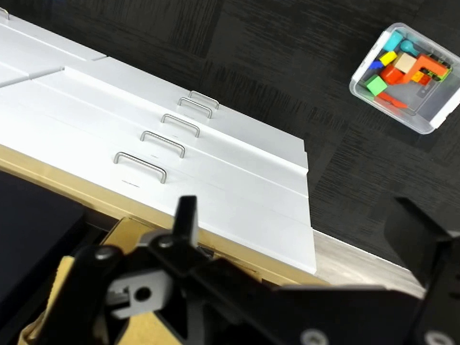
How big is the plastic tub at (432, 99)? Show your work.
Physical span ≈ 34.7 cm
Edges: (368, 53), (456, 106)
Span in the image = sqrt((456 - 368)^2 + (106 - 53)^2) = 103 px
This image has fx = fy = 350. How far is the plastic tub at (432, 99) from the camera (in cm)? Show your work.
Distance from the camera = focal length * physical span / span in the image = 350 * 34.7 / 103 = 117.9 cm
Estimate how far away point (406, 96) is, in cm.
130.5
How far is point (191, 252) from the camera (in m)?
0.110
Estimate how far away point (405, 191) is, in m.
1.482
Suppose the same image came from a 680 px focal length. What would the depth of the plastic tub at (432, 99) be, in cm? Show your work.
Distance from the camera = focal length * physical span / span in the image = 680 * 34.7 / 103 = 229.1 cm
